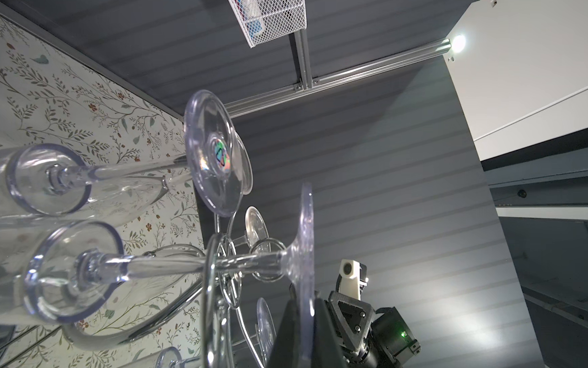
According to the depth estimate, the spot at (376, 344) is 16.0 in from the camera.
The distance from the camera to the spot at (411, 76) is 30.2 in.
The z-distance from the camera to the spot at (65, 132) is 16.2 in.
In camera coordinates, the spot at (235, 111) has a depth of 32.8 in.
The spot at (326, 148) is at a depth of 30.9 in.
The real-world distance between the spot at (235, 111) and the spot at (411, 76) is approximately 24.9 in.
